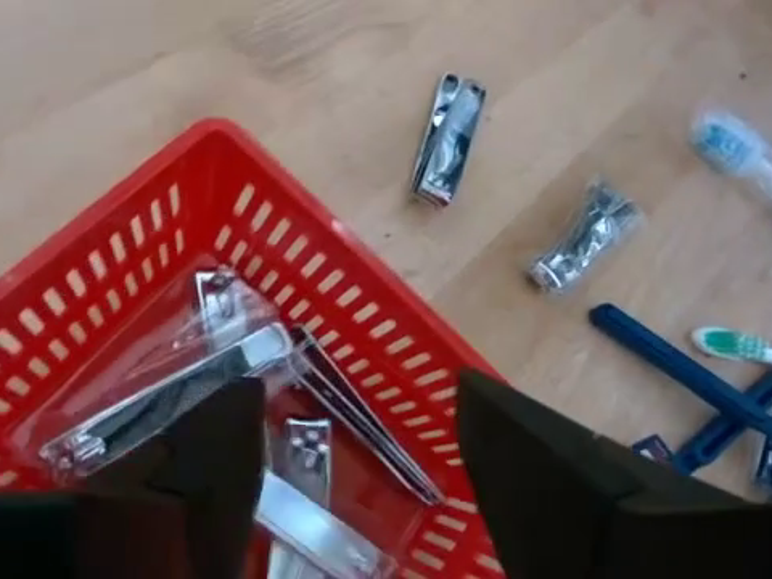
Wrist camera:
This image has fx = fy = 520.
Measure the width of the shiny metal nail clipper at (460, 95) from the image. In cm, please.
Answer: roughly 2.1 centimeters
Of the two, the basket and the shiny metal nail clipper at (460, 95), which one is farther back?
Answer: the shiny metal nail clipper
